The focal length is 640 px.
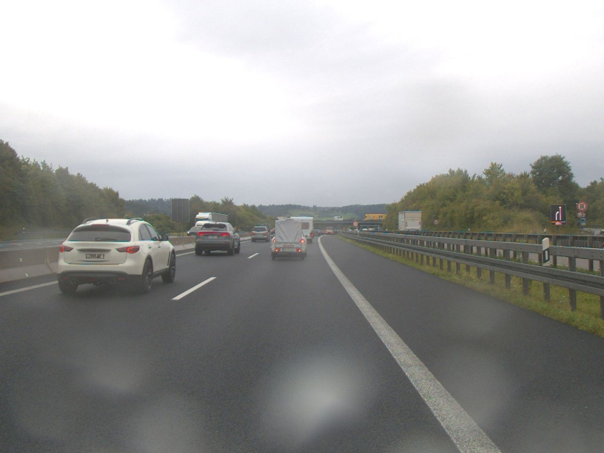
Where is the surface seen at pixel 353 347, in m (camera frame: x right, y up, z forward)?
(0.66, -1.49, 8.20)

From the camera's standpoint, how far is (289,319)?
416 inches

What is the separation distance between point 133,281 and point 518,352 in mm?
8357

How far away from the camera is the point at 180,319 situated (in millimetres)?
10456

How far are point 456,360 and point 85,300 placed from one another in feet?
27.5

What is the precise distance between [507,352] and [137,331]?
5209 millimetres

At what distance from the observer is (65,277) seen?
13238 mm

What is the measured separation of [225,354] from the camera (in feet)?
25.3

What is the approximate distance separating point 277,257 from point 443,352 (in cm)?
2206

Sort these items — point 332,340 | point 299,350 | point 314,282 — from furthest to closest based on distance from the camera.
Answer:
1. point 314,282
2. point 332,340
3. point 299,350

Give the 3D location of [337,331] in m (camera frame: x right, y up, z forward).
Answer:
(0.52, -1.46, 9.27)

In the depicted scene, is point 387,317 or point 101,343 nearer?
point 101,343

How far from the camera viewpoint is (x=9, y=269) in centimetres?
1686

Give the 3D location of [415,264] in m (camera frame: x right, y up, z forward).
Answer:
(4.68, -1.50, 26.09)

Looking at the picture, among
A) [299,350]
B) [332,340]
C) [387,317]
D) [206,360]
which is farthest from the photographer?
[387,317]

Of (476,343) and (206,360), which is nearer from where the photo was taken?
(206,360)

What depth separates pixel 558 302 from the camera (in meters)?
13.2

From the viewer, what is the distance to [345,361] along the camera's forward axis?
7321mm

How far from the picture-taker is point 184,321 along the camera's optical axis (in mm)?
10368

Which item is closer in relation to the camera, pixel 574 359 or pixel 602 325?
pixel 574 359

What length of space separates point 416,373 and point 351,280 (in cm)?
1191

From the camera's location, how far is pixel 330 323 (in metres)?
10.2

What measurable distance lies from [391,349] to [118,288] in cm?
718
